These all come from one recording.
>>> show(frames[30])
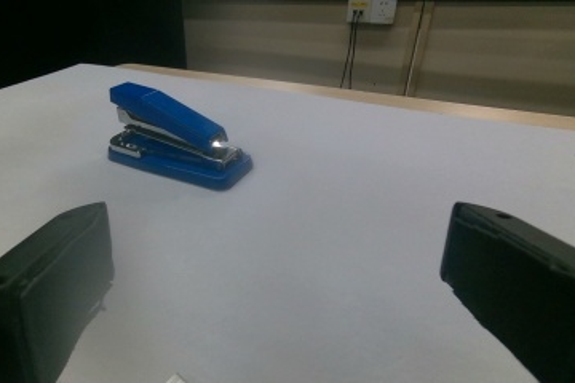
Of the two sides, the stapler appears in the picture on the left.
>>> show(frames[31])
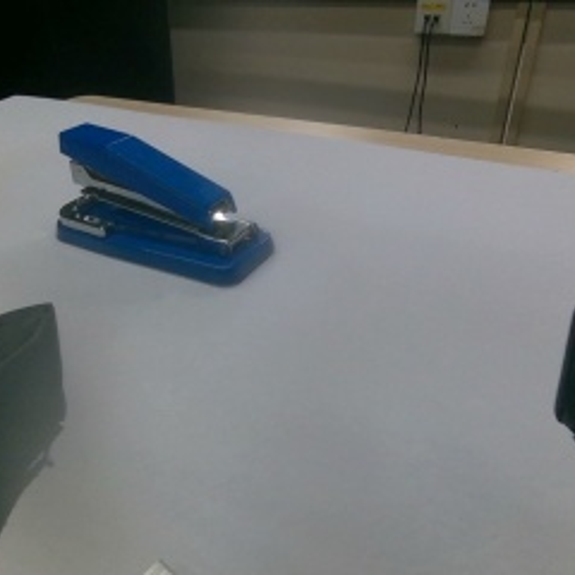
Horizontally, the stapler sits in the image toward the left.
